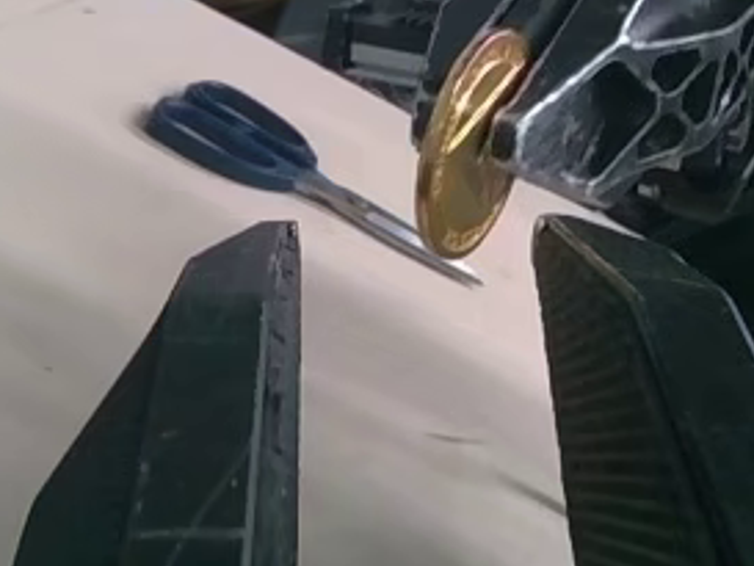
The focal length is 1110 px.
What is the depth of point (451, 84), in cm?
11.1
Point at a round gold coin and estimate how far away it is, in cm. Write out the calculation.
Position in the image: (462, 189)
Edges: (453, 258), (484, 37)
Size in pixels = √((484 - 453)² + (258 - 37)²) = 223 px
Real size ≈ 2.3 cm
Distance from the camera = focal length × real size / size in pixels = 1110 × 2.3 / 223 = 11.4 cm
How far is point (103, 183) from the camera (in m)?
0.448
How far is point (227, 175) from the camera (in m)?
0.497
